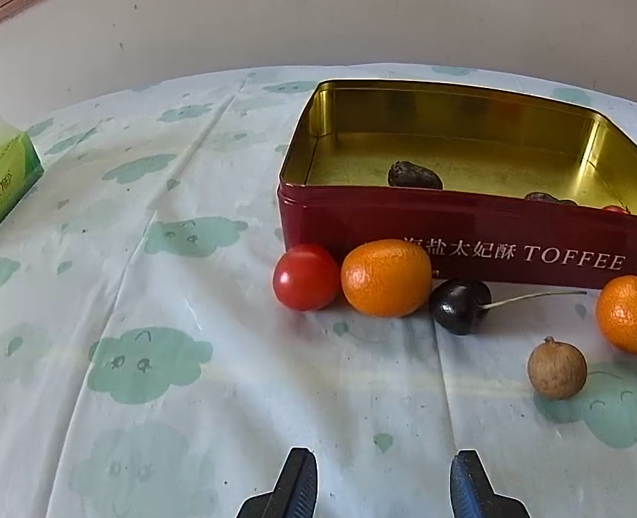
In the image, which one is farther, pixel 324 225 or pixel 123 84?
pixel 123 84

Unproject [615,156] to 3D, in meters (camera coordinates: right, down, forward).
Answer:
(0.227, -0.094, 0.275)

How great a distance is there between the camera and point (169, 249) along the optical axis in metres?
0.246

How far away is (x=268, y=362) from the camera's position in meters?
0.179

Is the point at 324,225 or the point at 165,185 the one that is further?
the point at 165,185

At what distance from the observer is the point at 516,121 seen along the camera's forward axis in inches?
12.58

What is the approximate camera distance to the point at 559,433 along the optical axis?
0.141 meters

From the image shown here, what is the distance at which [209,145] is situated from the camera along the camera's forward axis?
36.1 centimetres

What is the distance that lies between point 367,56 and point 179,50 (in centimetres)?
30.8

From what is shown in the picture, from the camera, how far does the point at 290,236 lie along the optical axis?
209 mm

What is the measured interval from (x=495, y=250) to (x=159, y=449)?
0.578 feet

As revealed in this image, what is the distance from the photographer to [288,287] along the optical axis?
190mm

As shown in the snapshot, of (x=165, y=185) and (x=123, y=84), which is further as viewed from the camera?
(x=123, y=84)

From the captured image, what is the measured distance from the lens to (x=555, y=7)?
525 millimetres

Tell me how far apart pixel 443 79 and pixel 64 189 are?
42.2cm

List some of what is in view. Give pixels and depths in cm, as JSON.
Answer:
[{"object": "cloth", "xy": [135, 366], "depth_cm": 18.4}, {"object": "tin", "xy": [484, 257], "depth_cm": 20.0}]

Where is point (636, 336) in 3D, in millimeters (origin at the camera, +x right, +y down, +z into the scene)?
(142, 29, 152)

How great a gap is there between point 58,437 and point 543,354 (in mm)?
213
